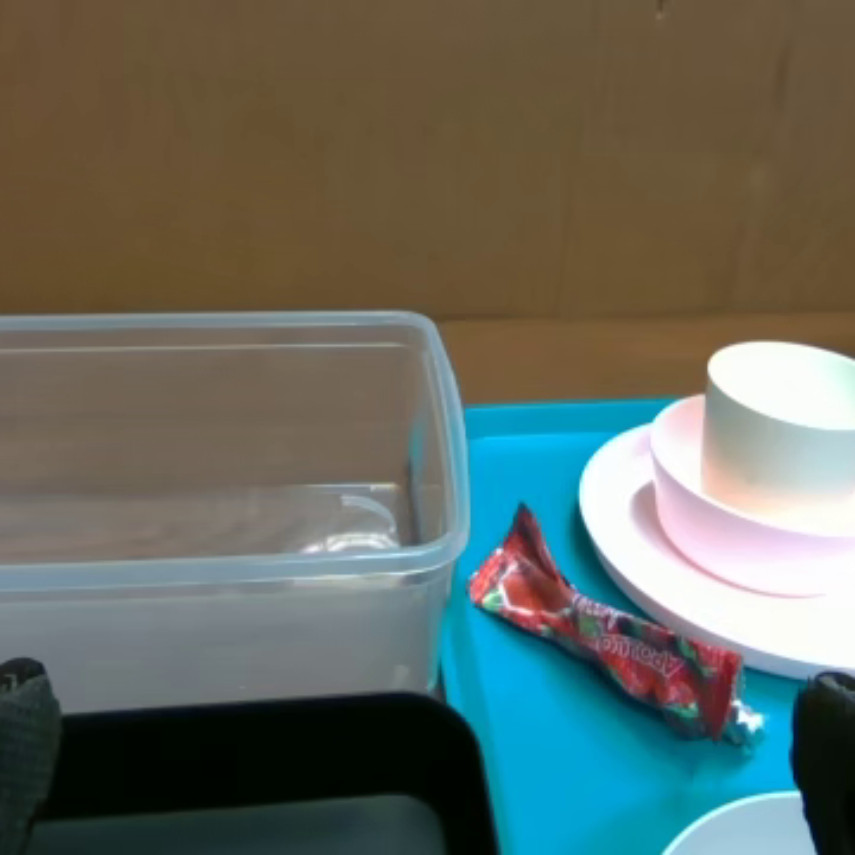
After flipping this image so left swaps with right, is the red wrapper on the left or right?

left

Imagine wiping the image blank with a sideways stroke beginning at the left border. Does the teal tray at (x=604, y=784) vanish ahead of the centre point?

no

